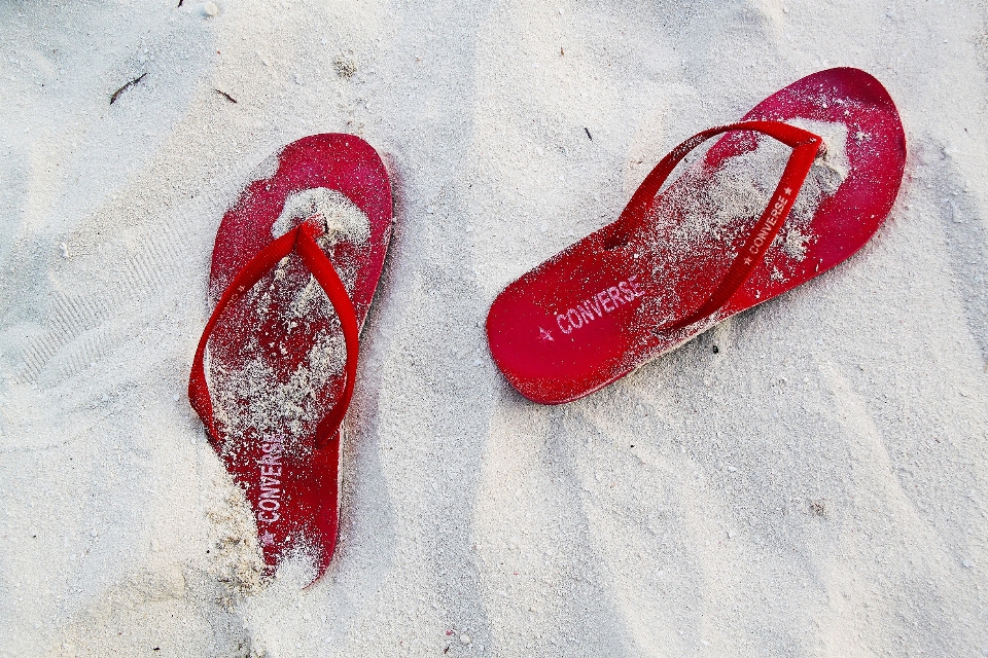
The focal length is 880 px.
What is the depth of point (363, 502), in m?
0.492
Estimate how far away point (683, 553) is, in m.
0.465
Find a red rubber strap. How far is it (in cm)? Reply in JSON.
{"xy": [244, 284], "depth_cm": 46.5}
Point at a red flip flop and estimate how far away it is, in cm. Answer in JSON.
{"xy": [293, 332], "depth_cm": 51.0}
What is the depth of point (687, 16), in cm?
55.2
